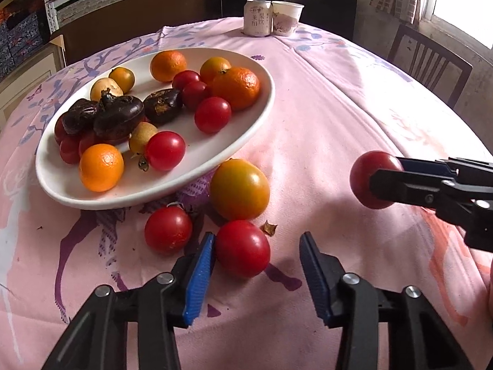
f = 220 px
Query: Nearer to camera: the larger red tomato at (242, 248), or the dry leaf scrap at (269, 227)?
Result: the larger red tomato
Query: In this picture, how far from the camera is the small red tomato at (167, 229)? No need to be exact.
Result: 11 cm
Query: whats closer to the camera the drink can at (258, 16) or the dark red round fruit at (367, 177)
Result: the dark red round fruit
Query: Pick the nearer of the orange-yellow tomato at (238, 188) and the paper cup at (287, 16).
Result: the orange-yellow tomato
